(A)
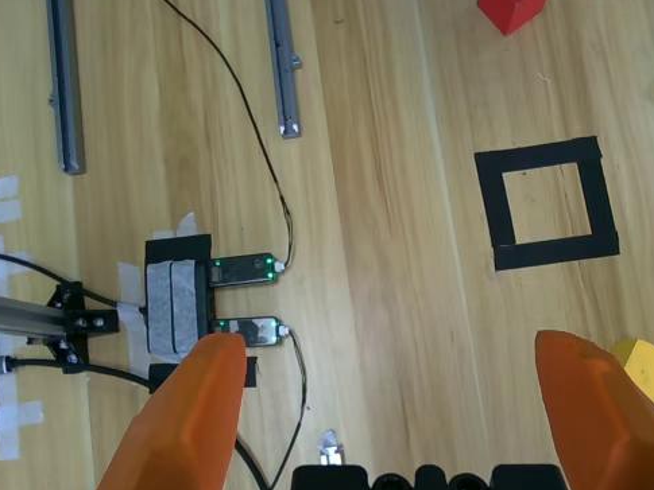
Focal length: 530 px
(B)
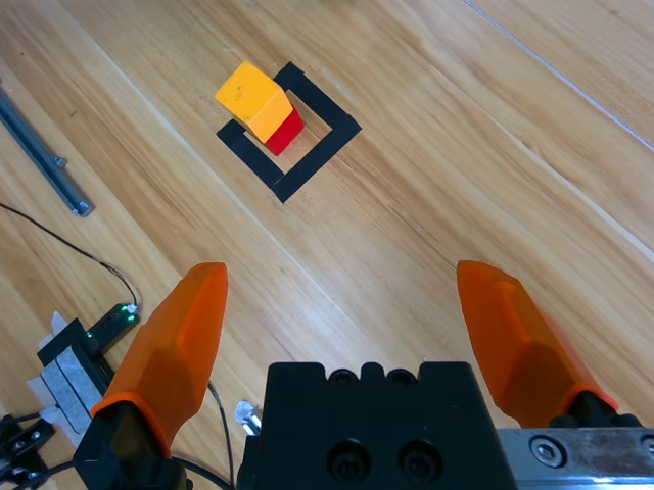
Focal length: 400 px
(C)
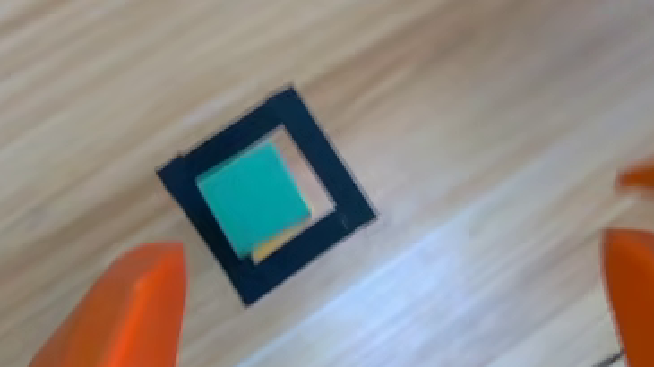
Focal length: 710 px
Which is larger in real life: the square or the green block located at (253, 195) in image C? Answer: The square.
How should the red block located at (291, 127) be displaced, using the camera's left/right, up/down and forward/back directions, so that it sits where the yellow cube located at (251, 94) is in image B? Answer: Left by 2.7 centimetres; up by 0.9 centimetres; back by 5.4 centimetres.
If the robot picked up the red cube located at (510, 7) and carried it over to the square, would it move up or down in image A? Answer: Down.
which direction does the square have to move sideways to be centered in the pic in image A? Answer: Left.
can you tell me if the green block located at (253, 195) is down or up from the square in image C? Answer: Down.
